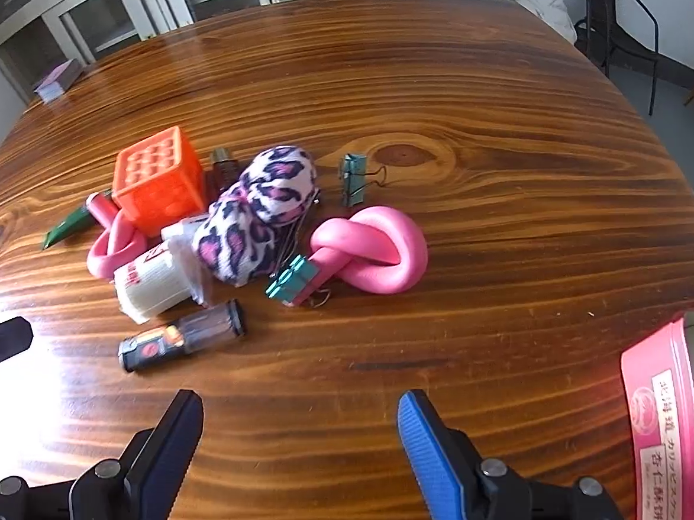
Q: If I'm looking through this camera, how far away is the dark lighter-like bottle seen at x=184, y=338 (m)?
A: around 0.202 m
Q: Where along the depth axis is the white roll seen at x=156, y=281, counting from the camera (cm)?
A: around 19.5 cm
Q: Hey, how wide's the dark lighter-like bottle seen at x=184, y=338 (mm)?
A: around 22 mm
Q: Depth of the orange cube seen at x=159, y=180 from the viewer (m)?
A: around 0.212 m
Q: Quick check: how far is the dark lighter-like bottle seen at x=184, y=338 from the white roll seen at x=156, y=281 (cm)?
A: around 3.6 cm
